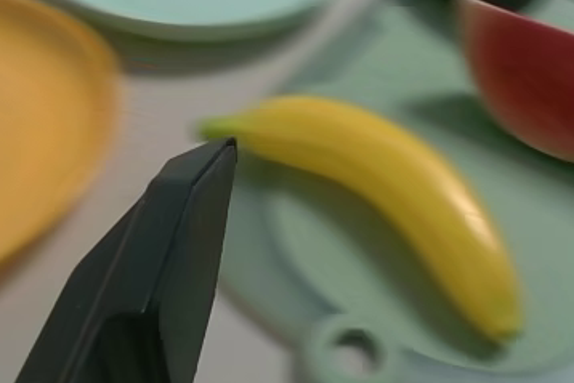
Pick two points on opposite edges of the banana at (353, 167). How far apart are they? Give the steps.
Real size ≈ 13.2 cm
Endpoints: (262, 103), (518, 284)
Size in the image = √((518 − 262)² + (284 − 103)²) = 314 px
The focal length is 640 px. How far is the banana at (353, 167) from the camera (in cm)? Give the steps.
Distance = focal length × real size / size in the image = 640 × 13.2 / 314 = 26.9 cm
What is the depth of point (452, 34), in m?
0.392
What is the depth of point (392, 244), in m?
0.270
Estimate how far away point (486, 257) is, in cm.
24.2
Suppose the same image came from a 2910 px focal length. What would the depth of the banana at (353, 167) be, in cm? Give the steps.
Distance = focal length × real size / size in the image = 2910 × 13.2 / 314 = 122.3 cm
